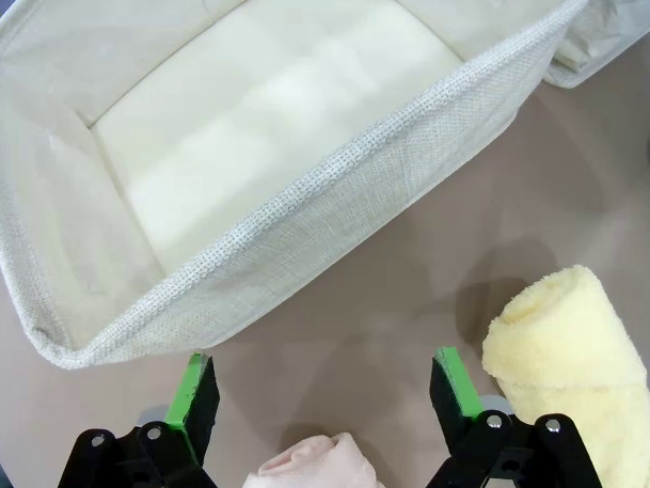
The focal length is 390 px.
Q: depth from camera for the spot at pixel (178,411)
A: Approx. 4.0 inches
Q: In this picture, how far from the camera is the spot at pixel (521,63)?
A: Approx. 4.7 inches
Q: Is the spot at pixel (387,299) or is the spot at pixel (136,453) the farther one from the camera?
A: The spot at pixel (387,299)
